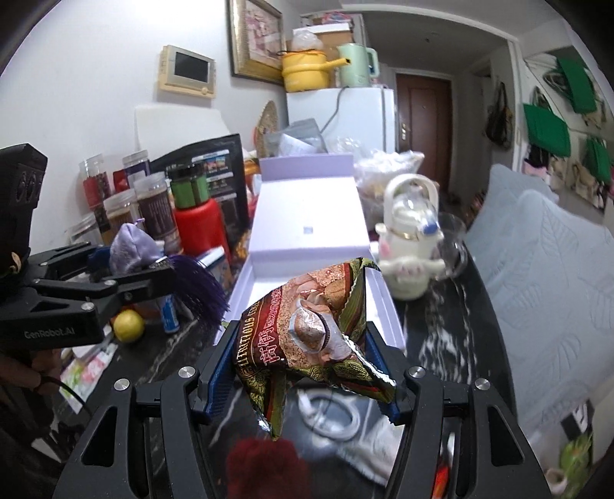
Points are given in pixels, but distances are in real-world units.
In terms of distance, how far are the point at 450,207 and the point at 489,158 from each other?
1.058 meters

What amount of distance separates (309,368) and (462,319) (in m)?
0.355

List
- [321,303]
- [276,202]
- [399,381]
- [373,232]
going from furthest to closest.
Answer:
[373,232]
[276,202]
[321,303]
[399,381]

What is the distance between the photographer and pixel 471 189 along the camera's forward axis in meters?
2.380

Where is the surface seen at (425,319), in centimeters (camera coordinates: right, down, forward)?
(19.5, 9.0, 32.9)

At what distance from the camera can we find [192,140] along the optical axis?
569 millimetres

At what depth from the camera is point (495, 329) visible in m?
0.282

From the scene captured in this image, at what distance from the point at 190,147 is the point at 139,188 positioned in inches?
7.65

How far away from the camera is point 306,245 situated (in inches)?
16.66

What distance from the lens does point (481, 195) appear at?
6.088 ft

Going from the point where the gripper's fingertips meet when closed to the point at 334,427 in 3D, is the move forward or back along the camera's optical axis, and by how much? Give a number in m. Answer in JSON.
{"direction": "forward", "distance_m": 0.074}

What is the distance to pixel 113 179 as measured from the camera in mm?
377

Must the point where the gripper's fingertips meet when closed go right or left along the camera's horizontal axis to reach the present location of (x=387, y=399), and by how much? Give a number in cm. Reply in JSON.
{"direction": "right", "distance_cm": 2.8}

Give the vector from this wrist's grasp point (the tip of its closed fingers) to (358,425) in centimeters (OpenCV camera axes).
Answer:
(5.9, 13.7, 7.3)

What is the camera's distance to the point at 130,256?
0.117 meters

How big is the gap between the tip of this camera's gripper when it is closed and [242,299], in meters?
0.258

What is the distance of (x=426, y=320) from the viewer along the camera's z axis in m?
0.326

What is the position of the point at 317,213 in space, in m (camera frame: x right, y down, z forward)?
(0.032, -0.098, 0.468)

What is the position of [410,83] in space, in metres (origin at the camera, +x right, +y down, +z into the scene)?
(1.666, -2.764, 2.587)

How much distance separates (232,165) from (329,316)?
1.590 feet

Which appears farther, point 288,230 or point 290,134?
point 290,134

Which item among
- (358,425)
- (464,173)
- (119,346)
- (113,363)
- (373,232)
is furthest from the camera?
(464,173)

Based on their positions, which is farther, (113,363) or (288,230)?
(288,230)

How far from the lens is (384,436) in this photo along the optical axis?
0.517 ft

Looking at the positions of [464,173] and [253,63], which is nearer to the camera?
[253,63]

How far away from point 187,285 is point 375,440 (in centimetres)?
20.1

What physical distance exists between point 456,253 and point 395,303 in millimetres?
147
